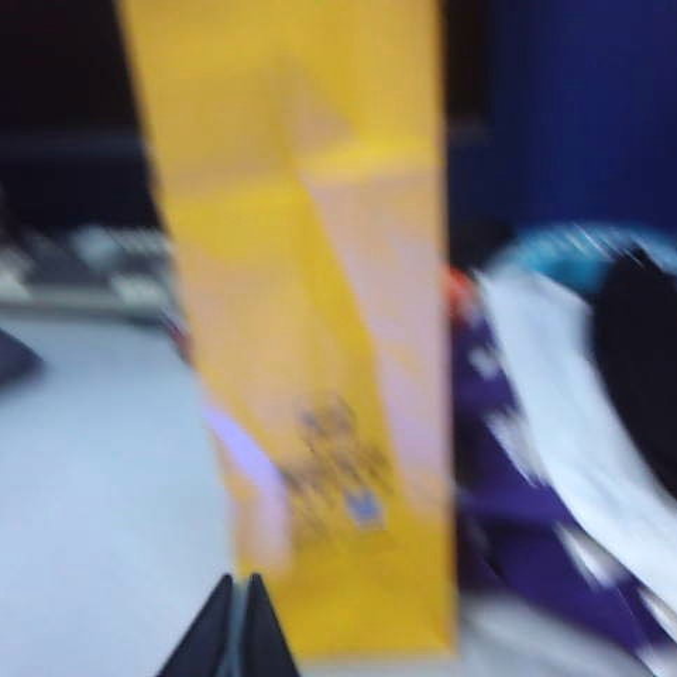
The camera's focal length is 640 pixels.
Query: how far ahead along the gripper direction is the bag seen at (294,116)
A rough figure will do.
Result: 15 cm
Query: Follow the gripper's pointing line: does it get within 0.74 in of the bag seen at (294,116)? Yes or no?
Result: no
